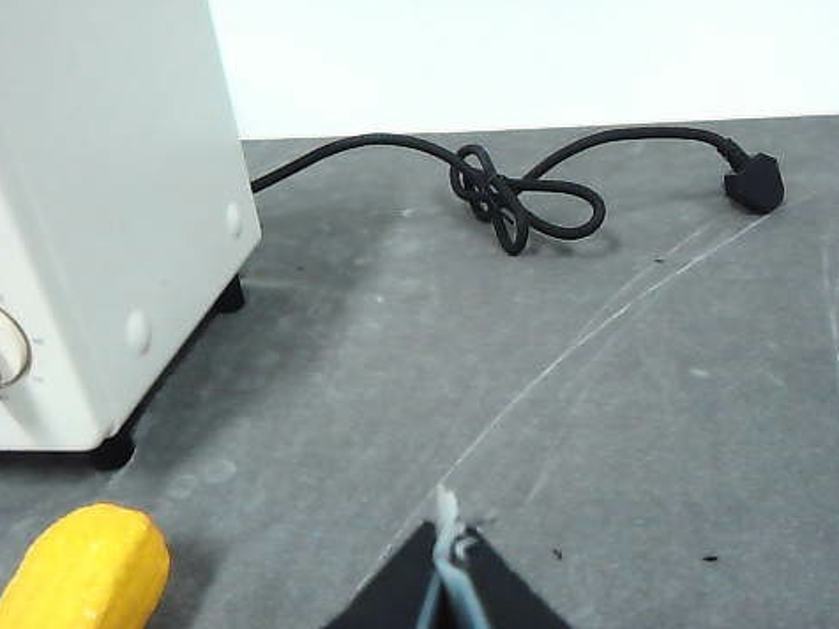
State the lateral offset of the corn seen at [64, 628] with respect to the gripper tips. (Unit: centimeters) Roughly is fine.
Left: 11 centimeters
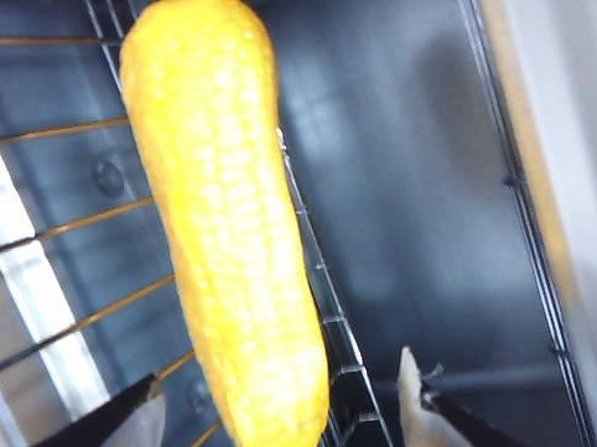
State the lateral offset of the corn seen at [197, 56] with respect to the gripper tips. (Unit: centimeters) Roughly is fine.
Left: 2 centimeters
